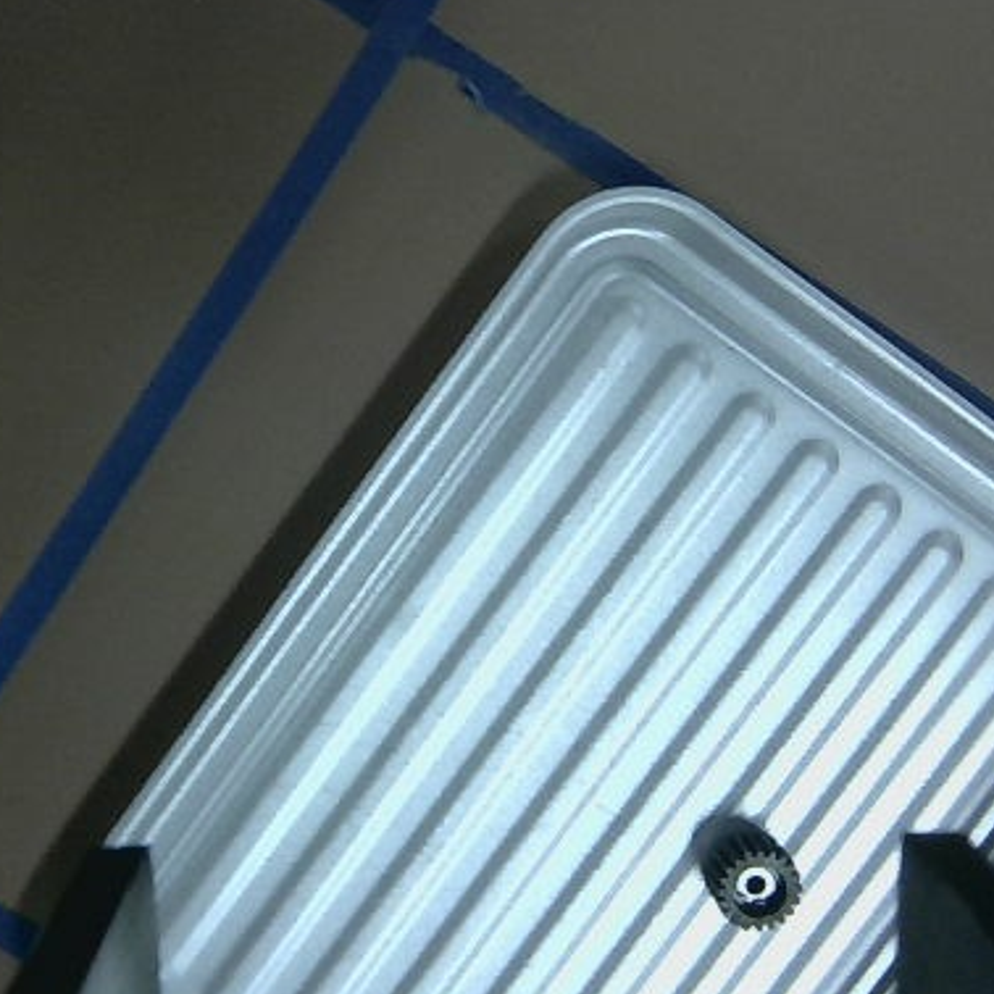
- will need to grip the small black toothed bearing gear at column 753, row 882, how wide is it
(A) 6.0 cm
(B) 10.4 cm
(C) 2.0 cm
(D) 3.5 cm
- (C)
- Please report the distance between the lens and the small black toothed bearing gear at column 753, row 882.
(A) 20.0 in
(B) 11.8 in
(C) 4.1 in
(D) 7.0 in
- (B)
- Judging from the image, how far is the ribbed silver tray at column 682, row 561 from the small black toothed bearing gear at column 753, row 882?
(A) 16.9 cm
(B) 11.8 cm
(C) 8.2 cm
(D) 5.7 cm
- (C)
